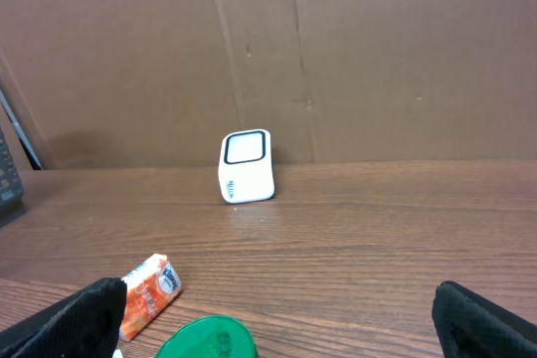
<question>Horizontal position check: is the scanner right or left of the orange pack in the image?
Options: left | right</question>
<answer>right</answer>
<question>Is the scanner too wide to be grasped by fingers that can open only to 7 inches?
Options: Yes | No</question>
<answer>No</answer>
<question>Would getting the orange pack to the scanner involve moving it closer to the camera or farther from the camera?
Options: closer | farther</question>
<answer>farther</answer>
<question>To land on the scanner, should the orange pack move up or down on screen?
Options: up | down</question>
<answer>up</answer>
